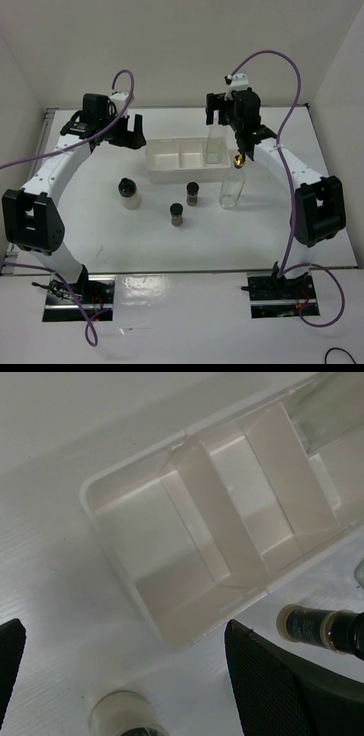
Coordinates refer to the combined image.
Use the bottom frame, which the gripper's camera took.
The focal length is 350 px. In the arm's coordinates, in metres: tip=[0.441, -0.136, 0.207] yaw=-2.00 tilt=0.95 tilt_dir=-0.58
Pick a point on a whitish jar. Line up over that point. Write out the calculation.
Whitish jar: at (130, 728)
Going straight down, the gripper lands at: (91, 612)
Gap right in the picture ≈ 0.025 m
Gap up in the picture ≈ -0.085 m
Picture right, in the arm's axes = (cos(yaw), sin(yaw)) = (cos(-2.00), sin(-2.00)) = (-0.416, -0.909)
Picture up, in the arm's axes = (-sin(yaw), cos(yaw)) = (0.909, -0.416)
Move = gap right × picture right + gap up × picture up = 0.025 × (-0.416, -0.909) + (-0.085) × (0.909, -0.416) = (-0.088, 0.013) m
New position = tip + move = (0.441, -0.136) + (-0.088, 0.013) = (0.353, -0.123) m
Length of the move = √((-0.088)² + 0.013²) = 0.089 m
Already lined up (within 0.02 m)? 0.089 ≥ 0.02, so no
